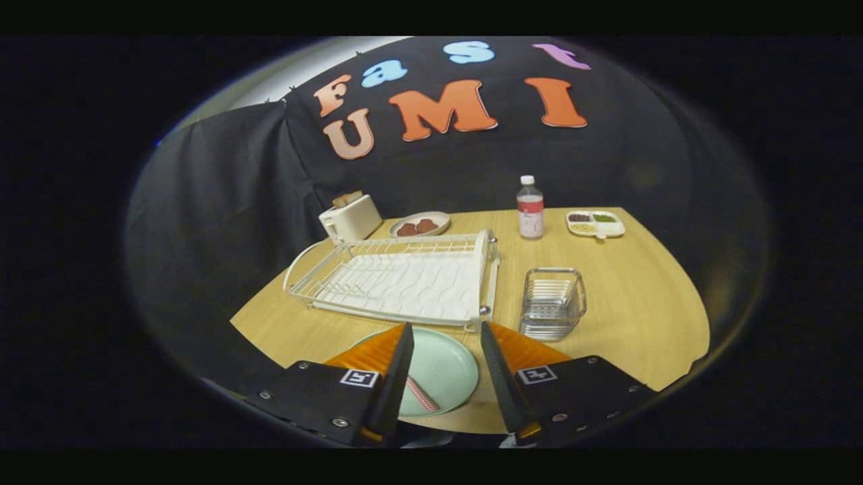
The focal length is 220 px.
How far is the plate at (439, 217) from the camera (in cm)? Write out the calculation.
Actual span ≈ 19.3 cm
Edge pixels: (391, 227), (449, 221)
Span in pixels = √((449 − 391)² + (227 − 221)²) = 58 px
Distance = focal length × actual span ÷ span in pixels = 220 × 19.3 ÷ 58 = 73.2 cm
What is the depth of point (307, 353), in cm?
33.2
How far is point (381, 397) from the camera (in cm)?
6.6
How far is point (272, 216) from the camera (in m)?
0.803
